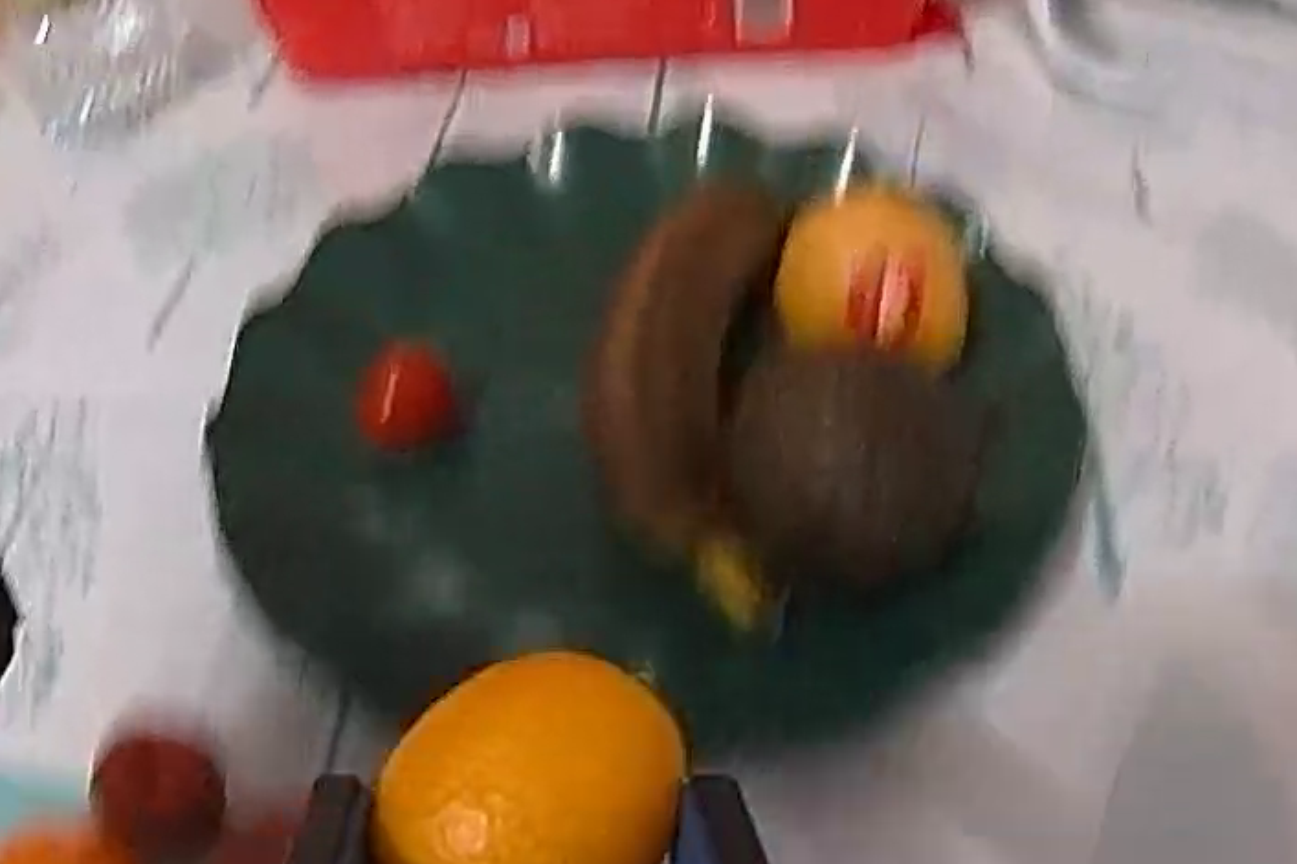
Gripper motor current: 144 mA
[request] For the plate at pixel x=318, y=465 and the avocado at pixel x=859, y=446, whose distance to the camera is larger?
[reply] plate
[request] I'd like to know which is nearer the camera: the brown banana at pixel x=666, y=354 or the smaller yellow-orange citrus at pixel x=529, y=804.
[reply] smaller yellow-orange citrus
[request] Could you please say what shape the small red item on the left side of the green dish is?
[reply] It is roundish, like a small ball.
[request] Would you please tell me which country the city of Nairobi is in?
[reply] Nairobi is in Kenya.
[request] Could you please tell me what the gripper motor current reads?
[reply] The gripper motor current reads 144 mA.
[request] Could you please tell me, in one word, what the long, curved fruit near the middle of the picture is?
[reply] Banana
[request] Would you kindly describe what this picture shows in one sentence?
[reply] A gripper holds a shiny orange-yellow fruit in front of a dark green, scalloped plate with several other pieces of produce on it, all on a pale, marbled-looking surface.
